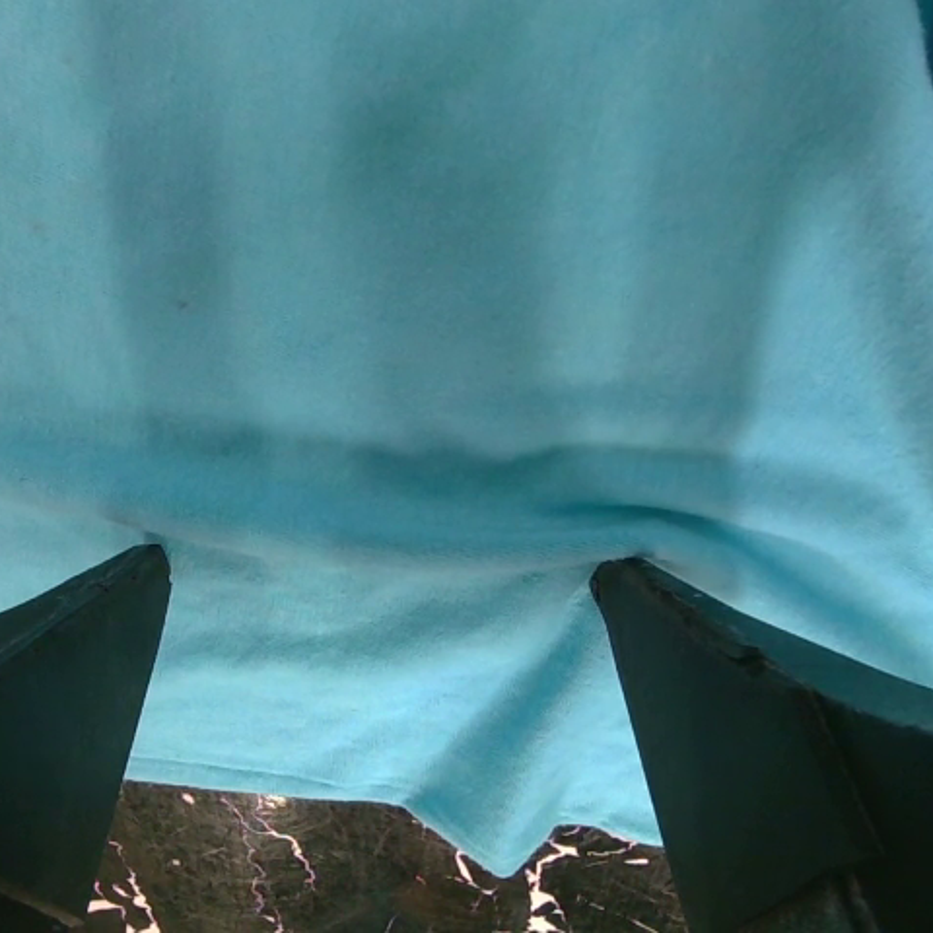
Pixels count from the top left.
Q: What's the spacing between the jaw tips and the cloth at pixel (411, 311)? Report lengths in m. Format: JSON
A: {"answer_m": 0.052}
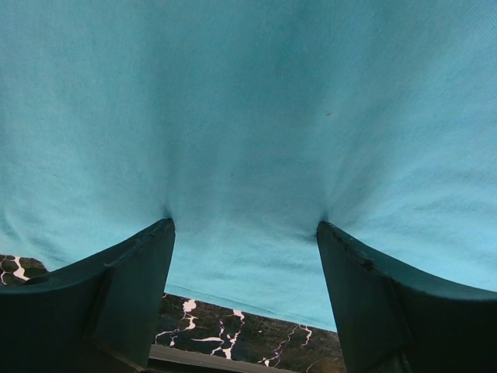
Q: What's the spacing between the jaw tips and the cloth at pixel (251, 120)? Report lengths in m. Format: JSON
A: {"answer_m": 0.056}
